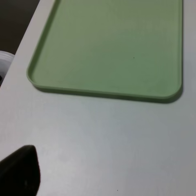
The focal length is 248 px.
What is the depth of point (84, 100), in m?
0.410
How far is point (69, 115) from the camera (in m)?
0.395
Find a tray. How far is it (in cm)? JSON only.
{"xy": [112, 45], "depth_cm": 46.9}
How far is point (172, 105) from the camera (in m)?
0.405
